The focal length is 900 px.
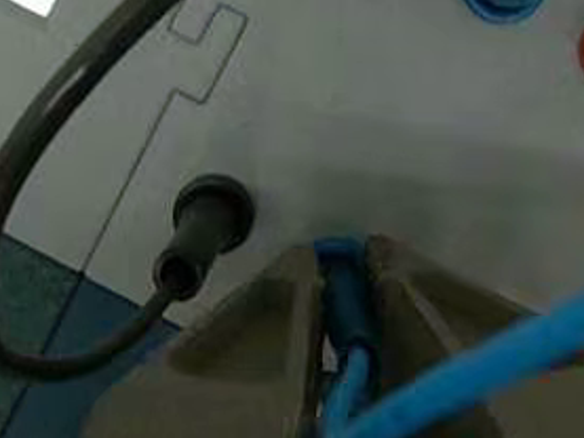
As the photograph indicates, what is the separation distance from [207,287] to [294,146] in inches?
1.14

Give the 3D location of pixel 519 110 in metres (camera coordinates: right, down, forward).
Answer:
(0.037, -0.018, 0.145)

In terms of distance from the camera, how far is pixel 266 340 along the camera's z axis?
0.100m

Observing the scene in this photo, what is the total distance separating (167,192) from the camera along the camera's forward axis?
0.499ft

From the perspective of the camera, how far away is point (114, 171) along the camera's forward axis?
0.152 m

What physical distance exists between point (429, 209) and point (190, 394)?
0.244ft

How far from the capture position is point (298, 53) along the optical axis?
0.472 feet

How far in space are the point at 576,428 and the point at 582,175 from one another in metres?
0.075

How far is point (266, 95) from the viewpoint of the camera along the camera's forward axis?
0.480 feet

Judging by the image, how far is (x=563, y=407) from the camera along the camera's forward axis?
0.084 metres

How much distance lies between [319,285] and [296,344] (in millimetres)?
21

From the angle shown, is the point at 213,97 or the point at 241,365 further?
the point at 213,97

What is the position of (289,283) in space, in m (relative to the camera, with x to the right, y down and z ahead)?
(0.000, 0.008, 0.117)

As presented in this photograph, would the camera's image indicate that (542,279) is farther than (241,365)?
Yes

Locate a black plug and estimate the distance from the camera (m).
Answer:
[209, 215], 0.140 m

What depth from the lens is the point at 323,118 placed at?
0.147 m

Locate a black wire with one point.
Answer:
(13, 156)

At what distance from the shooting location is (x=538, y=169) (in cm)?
14.7
